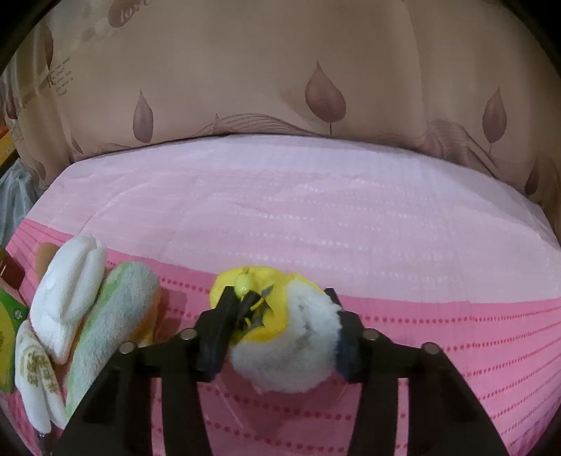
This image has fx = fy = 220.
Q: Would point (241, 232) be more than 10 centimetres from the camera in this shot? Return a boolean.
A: True
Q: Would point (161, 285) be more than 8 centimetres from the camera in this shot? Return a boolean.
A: True
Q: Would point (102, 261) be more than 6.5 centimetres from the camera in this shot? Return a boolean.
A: True
